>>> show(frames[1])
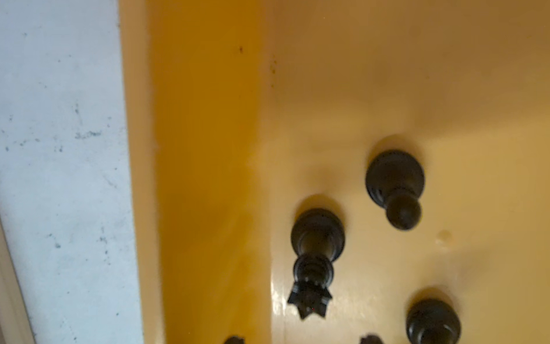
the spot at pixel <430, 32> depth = 12 cm.
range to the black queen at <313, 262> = 12 cm.
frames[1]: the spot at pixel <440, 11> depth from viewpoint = 12 cm.
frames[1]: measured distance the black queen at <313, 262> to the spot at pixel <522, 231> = 8 cm.
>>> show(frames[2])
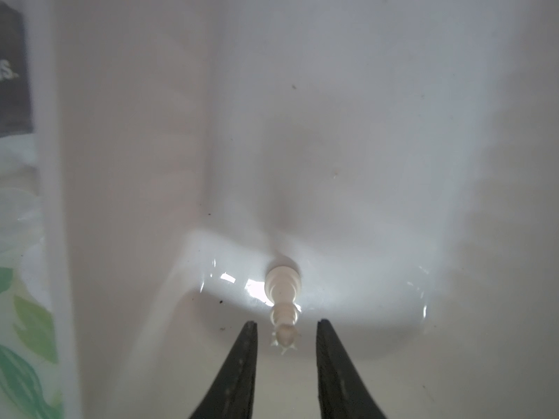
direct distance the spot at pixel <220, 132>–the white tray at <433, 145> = 10 cm.
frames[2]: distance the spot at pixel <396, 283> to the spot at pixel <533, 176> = 8 cm.
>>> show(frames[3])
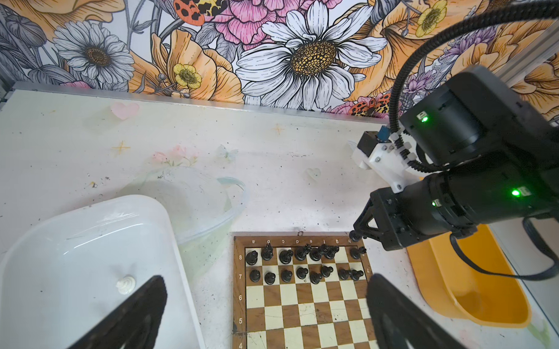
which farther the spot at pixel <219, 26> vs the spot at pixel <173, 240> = The spot at pixel <219, 26>.
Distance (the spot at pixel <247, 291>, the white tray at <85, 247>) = 23 cm.
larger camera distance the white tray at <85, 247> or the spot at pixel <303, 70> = The spot at pixel <303, 70>.
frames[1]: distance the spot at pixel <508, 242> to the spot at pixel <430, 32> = 8 cm.
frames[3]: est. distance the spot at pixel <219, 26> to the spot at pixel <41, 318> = 48 cm.
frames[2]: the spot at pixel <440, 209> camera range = 12 cm.
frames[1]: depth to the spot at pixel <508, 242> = 14 cm.
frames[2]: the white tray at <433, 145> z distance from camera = 11 cm.
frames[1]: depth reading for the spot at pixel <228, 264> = 13 cm.
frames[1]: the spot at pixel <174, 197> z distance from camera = 9 cm.
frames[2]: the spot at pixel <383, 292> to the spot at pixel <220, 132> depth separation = 2 cm.
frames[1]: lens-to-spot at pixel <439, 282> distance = 15 cm.
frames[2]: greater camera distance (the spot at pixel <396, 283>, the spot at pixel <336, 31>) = The spot at pixel <396, 283>.
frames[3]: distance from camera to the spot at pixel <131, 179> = 35 cm.
